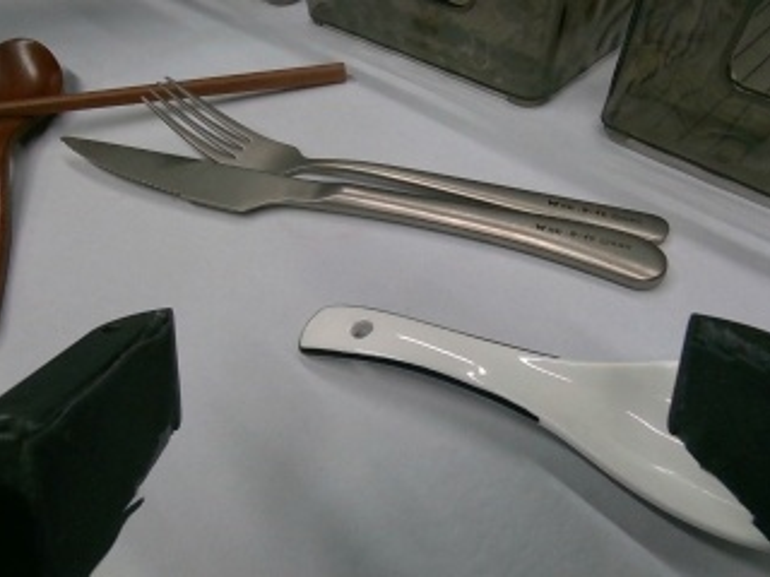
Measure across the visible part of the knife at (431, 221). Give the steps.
Real size ≈ 21.6 cm
Edges: (82, 156), (666, 266)
Size in pixels = √((666 - 82)² + (266 - 156)²) = 594 px
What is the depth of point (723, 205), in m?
0.17
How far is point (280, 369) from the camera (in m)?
0.14
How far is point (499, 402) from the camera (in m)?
0.13
